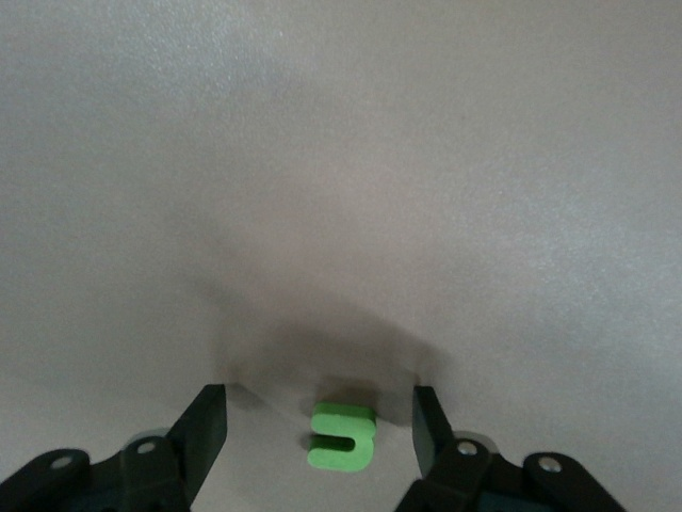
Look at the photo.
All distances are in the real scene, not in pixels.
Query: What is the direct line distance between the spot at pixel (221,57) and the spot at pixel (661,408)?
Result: Approximately 198 millimeters
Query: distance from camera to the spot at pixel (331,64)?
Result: Approximately 131 millimeters
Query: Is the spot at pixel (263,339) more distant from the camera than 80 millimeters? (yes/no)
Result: Yes
